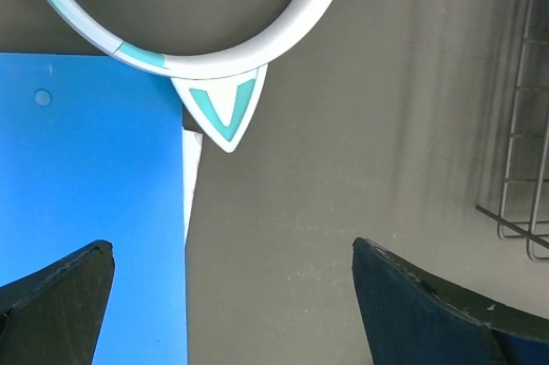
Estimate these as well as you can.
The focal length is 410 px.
left/right shift for the blue folder near (x=24, y=158): left 0.112 m
gripper advance to level with the blue folder near (x=24, y=158): 0.077 m
